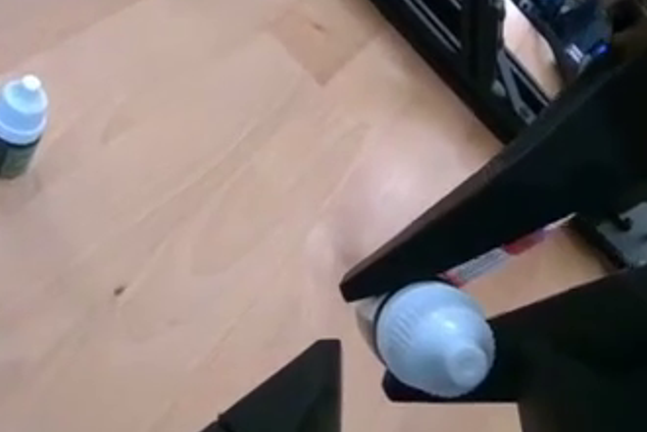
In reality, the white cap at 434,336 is 20 mm wide.
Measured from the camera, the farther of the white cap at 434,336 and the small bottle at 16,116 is the small bottle.
